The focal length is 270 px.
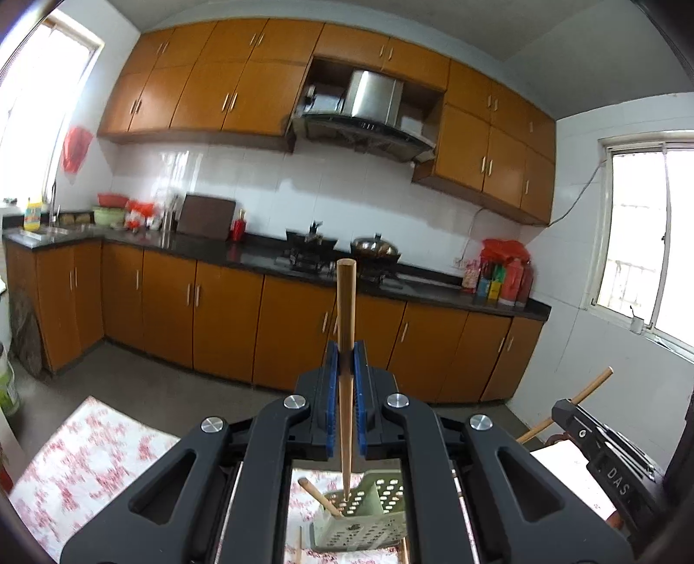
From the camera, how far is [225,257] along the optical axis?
1262 millimetres

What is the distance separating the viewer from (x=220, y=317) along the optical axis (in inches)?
49.63

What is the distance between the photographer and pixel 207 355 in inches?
51.18

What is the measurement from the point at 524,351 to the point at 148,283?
7.879 feet

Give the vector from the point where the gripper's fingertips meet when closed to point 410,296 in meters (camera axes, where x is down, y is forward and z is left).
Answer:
(0.040, 1.217, -0.329)

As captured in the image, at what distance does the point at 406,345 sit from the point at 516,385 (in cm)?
106.0

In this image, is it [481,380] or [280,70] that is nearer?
[280,70]

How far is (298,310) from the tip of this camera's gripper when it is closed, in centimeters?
119.6

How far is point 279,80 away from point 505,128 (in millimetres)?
1516

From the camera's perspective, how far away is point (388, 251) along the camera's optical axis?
147.6 centimetres

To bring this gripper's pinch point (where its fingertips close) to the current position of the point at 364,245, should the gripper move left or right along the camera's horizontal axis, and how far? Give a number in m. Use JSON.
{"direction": "right", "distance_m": 0.101}

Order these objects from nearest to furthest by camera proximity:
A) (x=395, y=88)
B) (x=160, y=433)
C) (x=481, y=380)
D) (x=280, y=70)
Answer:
(x=160, y=433) → (x=280, y=70) → (x=395, y=88) → (x=481, y=380)

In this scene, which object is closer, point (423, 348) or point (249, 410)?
point (249, 410)

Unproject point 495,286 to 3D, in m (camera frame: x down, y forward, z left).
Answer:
(0.038, 1.750, -1.094)

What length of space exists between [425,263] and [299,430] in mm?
1920

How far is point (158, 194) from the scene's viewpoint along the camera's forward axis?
4.881 feet

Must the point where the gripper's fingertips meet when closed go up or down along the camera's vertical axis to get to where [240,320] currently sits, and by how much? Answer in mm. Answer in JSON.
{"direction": "down", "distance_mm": 160}

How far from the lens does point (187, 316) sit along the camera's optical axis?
1237 mm

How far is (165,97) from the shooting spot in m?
1.116

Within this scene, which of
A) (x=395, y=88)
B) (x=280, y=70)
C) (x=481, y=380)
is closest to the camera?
(x=280, y=70)

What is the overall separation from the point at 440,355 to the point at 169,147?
237.7cm

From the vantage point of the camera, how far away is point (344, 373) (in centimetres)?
11.3

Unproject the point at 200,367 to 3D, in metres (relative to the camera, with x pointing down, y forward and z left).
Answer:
(0.488, 1.312, 0.834)

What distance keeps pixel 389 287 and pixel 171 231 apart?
4.971 ft

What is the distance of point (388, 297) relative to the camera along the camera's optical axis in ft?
4.392

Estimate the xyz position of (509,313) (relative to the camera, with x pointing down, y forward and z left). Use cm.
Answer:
(20.1, 145.2, -102.7)

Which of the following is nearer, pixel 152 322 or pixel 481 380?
pixel 152 322
